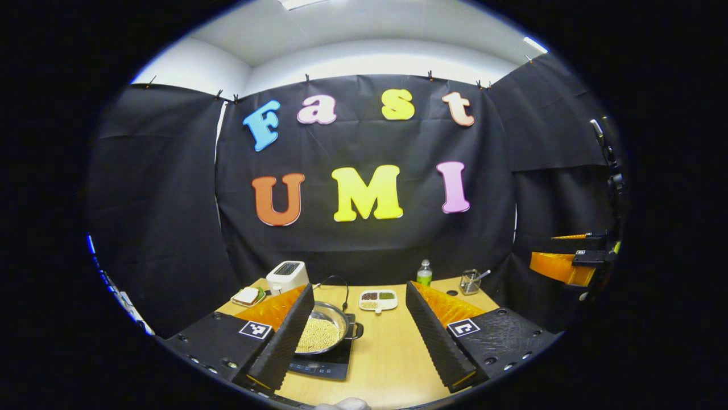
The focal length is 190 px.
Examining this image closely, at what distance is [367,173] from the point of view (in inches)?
33.73

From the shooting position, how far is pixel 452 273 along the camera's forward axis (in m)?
0.843

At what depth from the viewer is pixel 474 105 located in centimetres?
79.5

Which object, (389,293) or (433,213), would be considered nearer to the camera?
(389,293)

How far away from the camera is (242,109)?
0.808 meters

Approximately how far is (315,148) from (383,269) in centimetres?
77.8

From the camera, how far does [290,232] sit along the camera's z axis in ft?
2.866

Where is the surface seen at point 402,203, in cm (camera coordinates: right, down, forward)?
(19.4, -2.9, 86.9)

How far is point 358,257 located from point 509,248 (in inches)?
33.59

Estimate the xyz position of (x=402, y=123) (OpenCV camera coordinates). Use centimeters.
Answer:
(20.9, -49.3, 83.1)

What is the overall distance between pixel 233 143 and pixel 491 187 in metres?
1.501

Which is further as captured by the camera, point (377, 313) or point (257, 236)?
point (257, 236)

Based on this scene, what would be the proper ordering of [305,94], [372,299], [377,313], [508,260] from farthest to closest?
[305,94] → [508,260] → [372,299] → [377,313]

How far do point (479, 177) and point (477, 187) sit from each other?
0.063 meters

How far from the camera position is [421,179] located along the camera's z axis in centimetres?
85.7

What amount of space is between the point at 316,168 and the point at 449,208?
0.702 meters

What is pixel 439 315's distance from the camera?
0.083 meters

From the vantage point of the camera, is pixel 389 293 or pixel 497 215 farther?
pixel 497 215

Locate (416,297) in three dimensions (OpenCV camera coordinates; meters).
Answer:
(0.038, 0.072, 0.111)

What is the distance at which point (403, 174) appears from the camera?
0.855 m

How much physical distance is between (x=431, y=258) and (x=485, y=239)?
326 mm

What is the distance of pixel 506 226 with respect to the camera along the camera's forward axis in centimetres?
77.9

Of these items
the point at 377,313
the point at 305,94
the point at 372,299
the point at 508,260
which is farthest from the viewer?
the point at 305,94
